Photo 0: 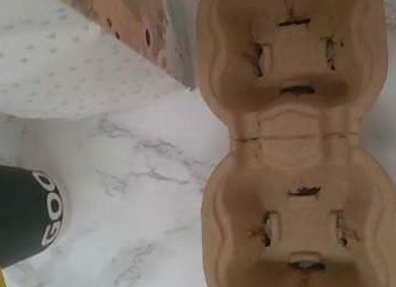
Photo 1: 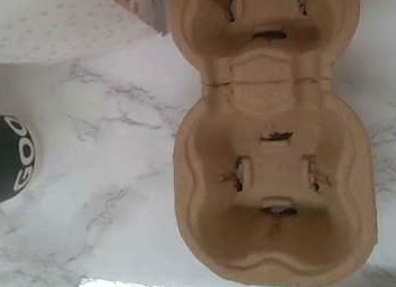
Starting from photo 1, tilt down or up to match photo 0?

Up

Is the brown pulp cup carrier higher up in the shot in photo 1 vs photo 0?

Yes

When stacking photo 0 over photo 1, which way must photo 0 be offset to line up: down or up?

Up

